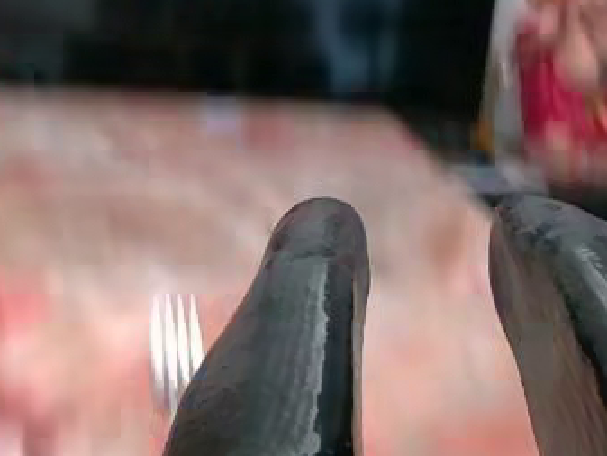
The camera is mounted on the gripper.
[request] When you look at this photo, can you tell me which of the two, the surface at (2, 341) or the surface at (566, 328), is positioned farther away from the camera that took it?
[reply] the surface at (2, 341)
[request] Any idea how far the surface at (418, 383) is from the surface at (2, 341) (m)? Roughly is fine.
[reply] about 0.20 metres
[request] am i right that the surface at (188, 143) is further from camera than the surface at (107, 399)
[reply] yep
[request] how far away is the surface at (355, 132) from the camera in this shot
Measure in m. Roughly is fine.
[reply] about 0.87 metres
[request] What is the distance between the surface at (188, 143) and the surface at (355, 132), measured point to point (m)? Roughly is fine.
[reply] about 0.21 metres
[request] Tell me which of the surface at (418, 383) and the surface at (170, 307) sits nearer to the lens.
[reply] the surface at (418, 383)
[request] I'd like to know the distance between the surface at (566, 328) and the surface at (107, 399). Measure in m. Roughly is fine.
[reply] about 0.28 metres
